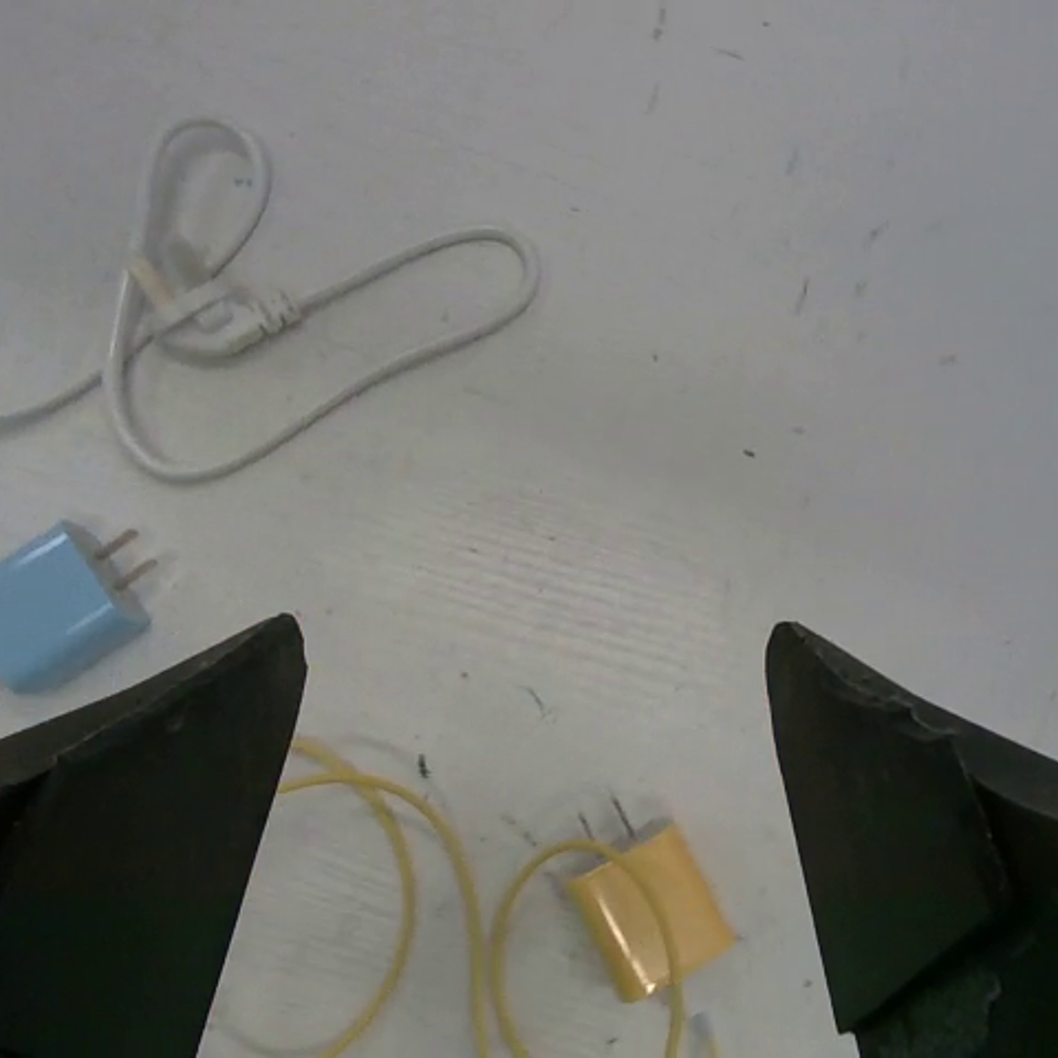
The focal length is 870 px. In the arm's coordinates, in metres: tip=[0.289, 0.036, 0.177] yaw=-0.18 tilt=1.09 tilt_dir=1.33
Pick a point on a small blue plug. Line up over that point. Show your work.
Small blue plug: pixel (51, 607)
Going straight down, the gripper lands at: (499, 679)
Error right in the image: about -0.146 m
Error up in the image: about 0.019 m
Image right, in the arm's axes = (cos(yaw), sin(yaw)) = (cos(-0.18), sin(-0.18)) = (0.984, -0.179)
Image up, in the arm's axes = (-sin(yaw), cos(yaw)) = (0.179, 0.984)
Move = error right * image right + error up * image up = -0.146 * (0.984, -0.179) + 0.019 * (0.179, 0.984) = (-0.140, 0.045) m
New position = tip + move = (0.289, 0.036) + (-0.140, 0.045) = (0.149, 0.081) m
Distance to move = sqrt((-0.140)^2 + 0.045^2) = 0.147 m
Already lined up (within 0.02 m)? 0.147 >= 0.02, so no
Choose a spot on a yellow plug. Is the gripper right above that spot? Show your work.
Yellow plug: pixel (609, 902)
Going straight down, the gripper lands at: (499, 679)
Error right in the image: about 0.035 m
Error up in the image: about -0.071 m
Image right, in the arm's axes = (cos(yaw), sin(yaw)) = (cos(-0.18), sin(-0.18)) = (0.984, -0.179)
Image up, in the arm's axes = (-sin(yaw), cos(yaw)) = (0.179, 0.984)
Move = error right * image right + error up * image up = 0.035 * (0.984, -0.179) + (-0.071) * (0.179, 0.984) = (0.022, -0.076) m
New position = tip + move = (0.289, 0.036) + (0.022, -0.076) = (0.311, -0.040) m
Distance to move = sqrt(0.022^2 + (-0.076)^2) = 0.079 m
Lined up (within 0.02 m)? 0.079 >= 0.02, so no
